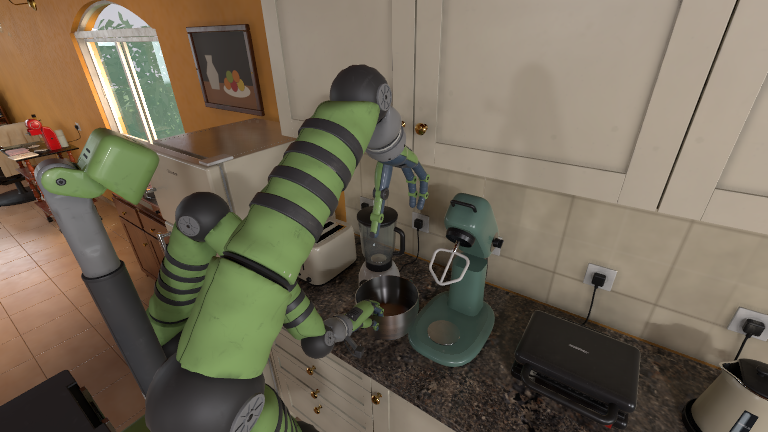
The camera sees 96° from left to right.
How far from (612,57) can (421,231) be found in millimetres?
1005

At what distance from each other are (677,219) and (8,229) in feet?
18.931

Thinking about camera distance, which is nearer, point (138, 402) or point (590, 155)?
point (590, 155)

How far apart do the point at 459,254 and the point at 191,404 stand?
83.7 centimetres

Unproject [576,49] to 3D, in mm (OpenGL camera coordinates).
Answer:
(394, 341, -712)

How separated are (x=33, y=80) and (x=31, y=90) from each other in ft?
1.155

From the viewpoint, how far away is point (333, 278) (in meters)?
1.487

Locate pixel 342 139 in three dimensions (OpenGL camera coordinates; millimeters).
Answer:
(-46, 84, -381)

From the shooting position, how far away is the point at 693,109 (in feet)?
2.095

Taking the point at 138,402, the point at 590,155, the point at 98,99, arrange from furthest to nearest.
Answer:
the point at 98,99
the point at 138,402
the point at 590,155

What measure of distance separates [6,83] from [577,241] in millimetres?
7691

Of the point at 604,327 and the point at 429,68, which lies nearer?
the point at 429,68

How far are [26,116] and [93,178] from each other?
7.088 m

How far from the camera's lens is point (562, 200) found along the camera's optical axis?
3.798ft

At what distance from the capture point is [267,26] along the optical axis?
117.9 cm

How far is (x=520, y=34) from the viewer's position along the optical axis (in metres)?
0.760

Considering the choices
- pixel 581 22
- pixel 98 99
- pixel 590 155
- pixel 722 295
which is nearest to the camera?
pixel 581 22

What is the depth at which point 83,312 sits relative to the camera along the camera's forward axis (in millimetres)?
2661

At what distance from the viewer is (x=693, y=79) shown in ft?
2.044

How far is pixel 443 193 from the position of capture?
1.421 m

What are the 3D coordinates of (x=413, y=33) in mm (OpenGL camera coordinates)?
(76, 468, -891)

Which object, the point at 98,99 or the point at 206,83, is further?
the point at 98,99

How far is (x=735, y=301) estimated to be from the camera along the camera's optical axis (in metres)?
0.989
